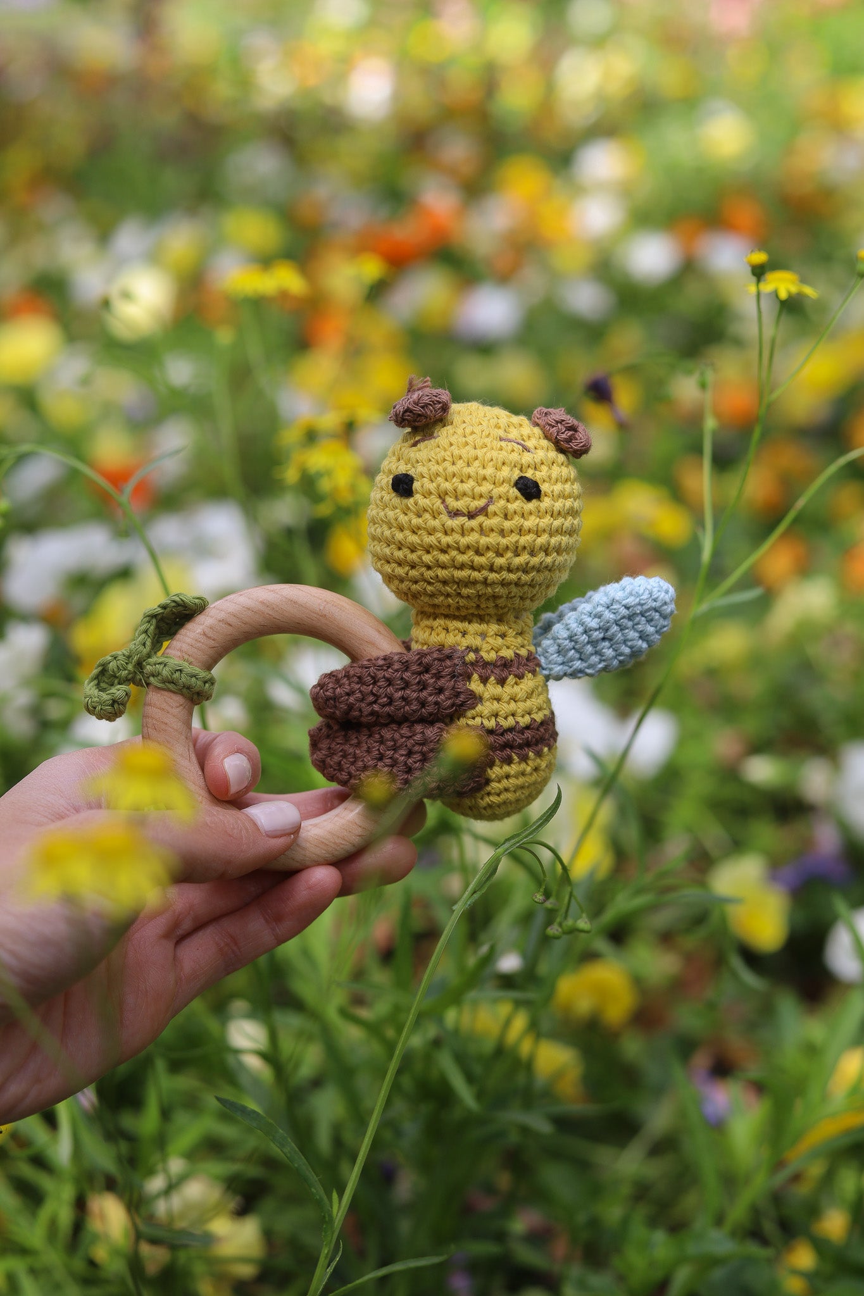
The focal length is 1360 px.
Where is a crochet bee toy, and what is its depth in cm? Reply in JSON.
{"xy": [477, 604], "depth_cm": 34.3}
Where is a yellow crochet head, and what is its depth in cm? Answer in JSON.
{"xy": [476, 505], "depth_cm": 32.9}
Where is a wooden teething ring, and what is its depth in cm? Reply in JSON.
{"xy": [240, 631], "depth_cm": 33.9}
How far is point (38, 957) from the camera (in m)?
0.31
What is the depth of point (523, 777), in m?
0.34
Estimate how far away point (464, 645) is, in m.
0.35
